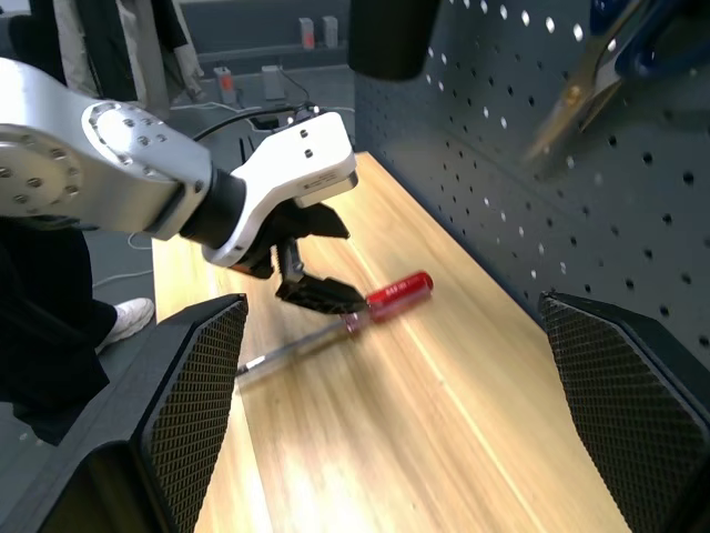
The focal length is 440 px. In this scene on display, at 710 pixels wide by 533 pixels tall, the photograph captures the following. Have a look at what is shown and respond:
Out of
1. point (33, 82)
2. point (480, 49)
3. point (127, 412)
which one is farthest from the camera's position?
point (480, 49)

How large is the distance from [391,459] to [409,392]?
53 millimetres

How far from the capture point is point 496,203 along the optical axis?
39.9cm

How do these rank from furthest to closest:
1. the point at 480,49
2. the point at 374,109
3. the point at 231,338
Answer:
the point at 374,109
the point at 480,49
the point at 231,338

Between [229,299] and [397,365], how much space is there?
0.263 meters

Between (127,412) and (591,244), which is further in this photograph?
(591,244)

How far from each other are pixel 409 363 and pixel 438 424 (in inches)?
2.12

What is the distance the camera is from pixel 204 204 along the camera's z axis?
0.253 metres

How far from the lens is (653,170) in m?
0.245

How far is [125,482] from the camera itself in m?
0.058

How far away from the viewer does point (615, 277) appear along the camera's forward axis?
0.979ft

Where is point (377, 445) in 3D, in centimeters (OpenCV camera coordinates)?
(1.7, 12.2, 29.5)

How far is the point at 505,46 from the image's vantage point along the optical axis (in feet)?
1.068

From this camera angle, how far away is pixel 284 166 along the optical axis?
0.260m

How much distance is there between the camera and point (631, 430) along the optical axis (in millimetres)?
71

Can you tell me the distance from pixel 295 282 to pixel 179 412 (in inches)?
8.70

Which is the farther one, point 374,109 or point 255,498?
point 374,109

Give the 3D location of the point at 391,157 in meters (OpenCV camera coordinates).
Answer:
(0.052, -0.147, 0.587)

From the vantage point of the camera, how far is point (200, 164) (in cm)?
24.8

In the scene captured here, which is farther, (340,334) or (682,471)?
(340,334)

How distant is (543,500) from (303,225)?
22.9 centimetres

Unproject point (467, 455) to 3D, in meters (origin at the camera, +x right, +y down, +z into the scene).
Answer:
(0.076, 0.126, 0.287)

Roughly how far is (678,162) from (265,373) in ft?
0.985
